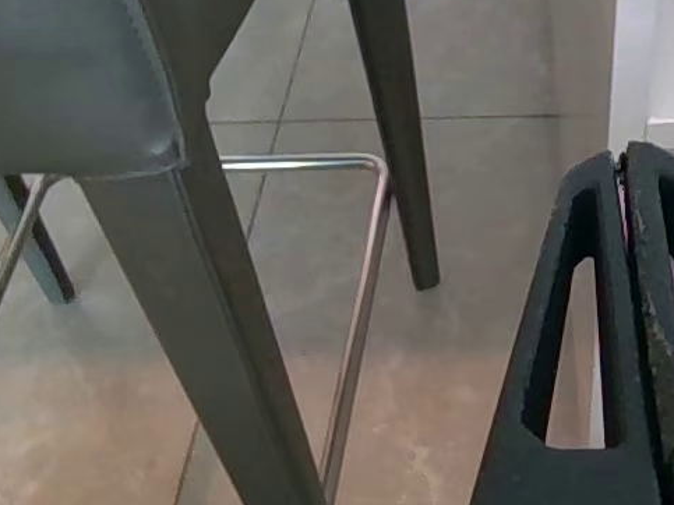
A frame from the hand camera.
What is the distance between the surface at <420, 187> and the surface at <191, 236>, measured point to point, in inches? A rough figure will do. 20 in
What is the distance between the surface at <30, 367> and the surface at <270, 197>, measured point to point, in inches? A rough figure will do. 12 in
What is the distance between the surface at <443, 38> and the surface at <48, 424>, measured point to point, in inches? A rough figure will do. 28 in
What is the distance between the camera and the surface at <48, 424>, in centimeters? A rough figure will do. 92 cm
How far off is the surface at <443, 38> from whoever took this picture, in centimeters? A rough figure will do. 126 cm
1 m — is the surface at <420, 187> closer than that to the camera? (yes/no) yes
